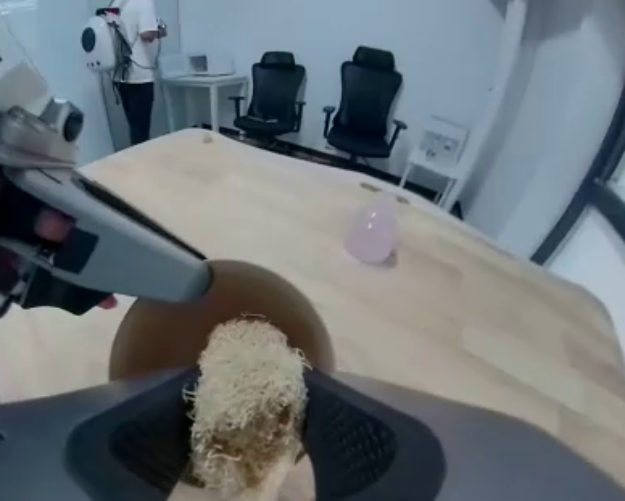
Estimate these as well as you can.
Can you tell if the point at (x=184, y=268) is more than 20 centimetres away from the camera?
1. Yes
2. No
2.

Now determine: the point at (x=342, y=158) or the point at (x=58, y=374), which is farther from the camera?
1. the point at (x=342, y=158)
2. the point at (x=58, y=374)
1.

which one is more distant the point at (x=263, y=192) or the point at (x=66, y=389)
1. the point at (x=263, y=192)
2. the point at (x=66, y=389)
1.

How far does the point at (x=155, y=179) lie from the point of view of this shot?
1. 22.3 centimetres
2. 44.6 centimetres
2.

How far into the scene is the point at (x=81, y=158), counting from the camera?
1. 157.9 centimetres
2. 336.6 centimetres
1.

